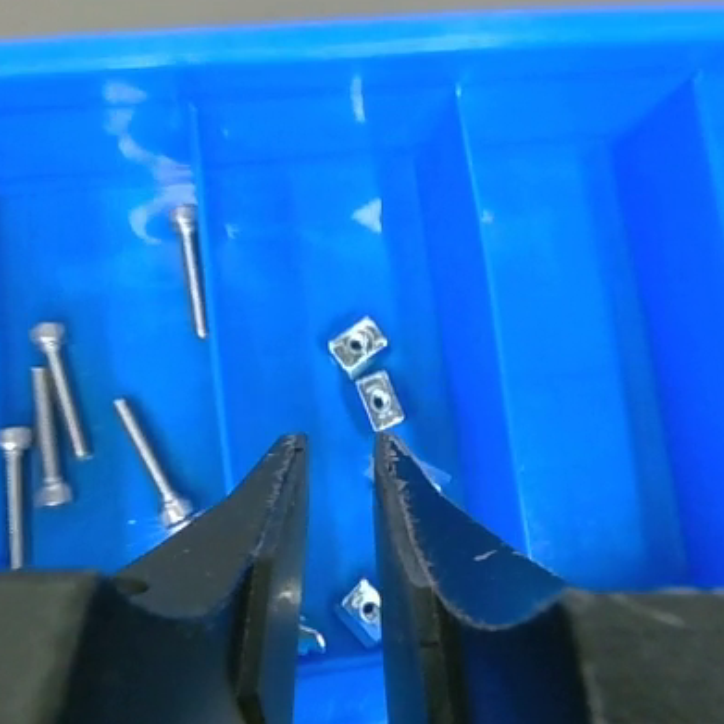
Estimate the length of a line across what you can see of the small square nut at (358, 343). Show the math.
Real size ~ 1.9 cm
Endpoints: (339, 362), (376, 326)
Apparent size = sqrt((376 - 339)**2 + (362 - 326)**2) = 52 px
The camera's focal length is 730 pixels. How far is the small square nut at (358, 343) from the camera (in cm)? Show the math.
Distance from the camera = focal length * real size / apparent size = 730 * 1.9 / 52 = 26.7 cm
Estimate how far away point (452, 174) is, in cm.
24.1
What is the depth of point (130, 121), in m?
0.221
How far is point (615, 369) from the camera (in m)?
0.278
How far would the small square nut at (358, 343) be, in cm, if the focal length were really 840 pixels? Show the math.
Distance from the camera = focal length * real size / apparent size = 840 * 1.9 / 52 = 30.7 cm
